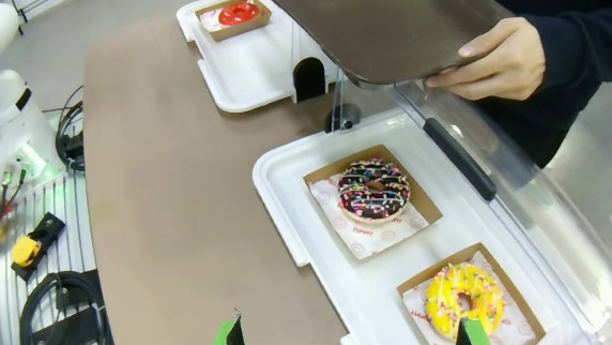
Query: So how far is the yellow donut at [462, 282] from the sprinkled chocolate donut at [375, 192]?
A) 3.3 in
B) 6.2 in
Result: B)
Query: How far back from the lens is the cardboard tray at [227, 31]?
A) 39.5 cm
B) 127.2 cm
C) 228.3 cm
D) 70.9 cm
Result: D)
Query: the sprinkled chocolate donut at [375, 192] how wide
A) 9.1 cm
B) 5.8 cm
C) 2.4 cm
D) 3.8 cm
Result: A)
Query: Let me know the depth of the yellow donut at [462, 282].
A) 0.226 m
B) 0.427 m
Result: B)
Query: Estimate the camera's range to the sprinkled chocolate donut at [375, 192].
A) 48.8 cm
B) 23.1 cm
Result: A)
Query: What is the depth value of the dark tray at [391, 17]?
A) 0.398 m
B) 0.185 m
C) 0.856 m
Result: A)
